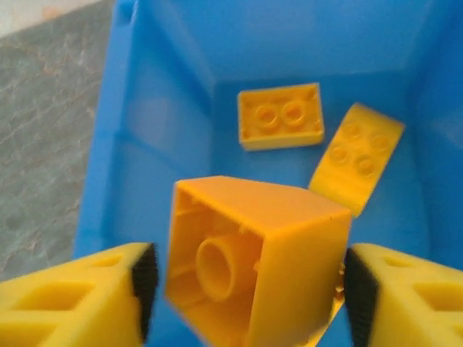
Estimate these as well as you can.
(1) how far r the fingers from the orange lego @ (280,116)
Tell me briefly.
Solution: Roughly 13.2 centimetres.
